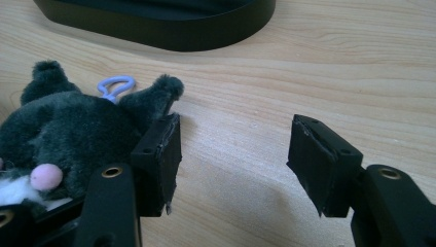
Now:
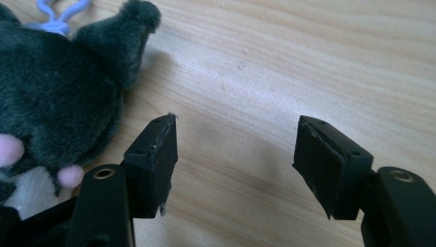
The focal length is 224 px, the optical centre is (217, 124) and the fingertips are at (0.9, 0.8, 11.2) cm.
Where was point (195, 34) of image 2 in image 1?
[213, 102]
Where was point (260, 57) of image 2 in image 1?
[269, 117]
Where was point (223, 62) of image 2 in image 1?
[236, 122]
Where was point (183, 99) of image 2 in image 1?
[200, 153]
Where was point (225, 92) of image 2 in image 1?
[237, 147]
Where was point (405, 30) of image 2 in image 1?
[407, 89]
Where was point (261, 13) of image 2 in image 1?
[269, 84]
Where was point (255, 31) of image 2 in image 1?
[264, 97]
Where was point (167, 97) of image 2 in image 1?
[186, 152]
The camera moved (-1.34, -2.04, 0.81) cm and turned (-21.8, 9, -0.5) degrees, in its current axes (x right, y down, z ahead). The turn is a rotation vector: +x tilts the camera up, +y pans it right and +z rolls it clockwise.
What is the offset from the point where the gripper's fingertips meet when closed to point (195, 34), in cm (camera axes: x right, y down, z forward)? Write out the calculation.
Same point in image 1: (213, 102)
Lens distortion: small
With the camera's turn undone = (213, 102) rotated by (21.8, -9, 0.5) degrees = (175, 6)
Parallax in y = 6 - 34 = -28 px
Pixels from centre = 6 - 124 = -118 px
Depth = (focal length * move down - pixels from centre * move ahead) / parallax = (224 * (-2.04) - (-118) * 0.81) / (-28) = (-456.96 - (-95.58)) / (-28) = -361.38 / (-28) = 12.9 cm
Right of the camera = (x - centre x) * depth / focal length = (195 - 217) * 12.9 / 224 = -1.3 cm
Down from the camera = (y - centre y) * depth / focal length = (34 - 124) * 12.9 / 224 = -5.2 cm
From the fingertips = (right, down, depth) - fingertips = (-1.3, -5.2, 12.9) - (0.9, 0.8, 11.2) = (-2.2, -6.0, 1.7) cm
Between the fingers? no
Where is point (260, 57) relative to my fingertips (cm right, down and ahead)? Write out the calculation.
Same point in image 1: (269, 117)
Lens distortion: small
With the camera's turn undone = (269, 117) rotated by (21.8, -9, 0.5) degrees = (236, 28)
Parallax in y = 28 - 57 = -29 px
Pixels from centre = 28 - 124 = -96 px
Depth = (focal length * move down - pixels from centre * move ahead) / parallax = (224 * (-2.04) - (-96) * 0.81) / (-29) = (-456.96 - (-77.76)) / (-29) = -379.2 / (-29) = 13.1 cm
Right of the camera = (x - centre x) * depth / focal length = (260 - 217) * 13.1 / 224 = 2.5 cm
Down from the camera = (y - centre y) * depth / focal length = (57 - 124) * 13.1 / 224 = -3.9 cm
From the fingertips = (right, down, depth) - fingertips = (2.5, -3.9, 13.1) - (0.9, 0.8, 11.2) = (1.6, -4.7, 1.9) cm
Between the fingers? no
